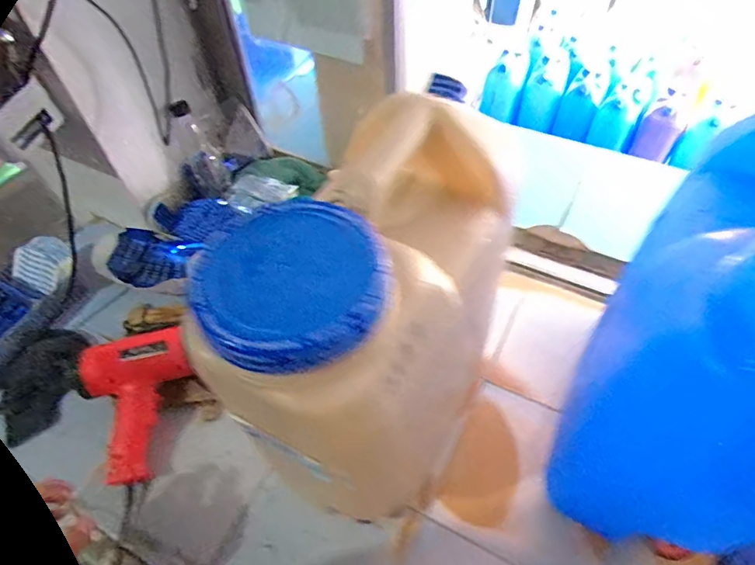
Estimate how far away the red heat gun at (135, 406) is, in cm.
64.8
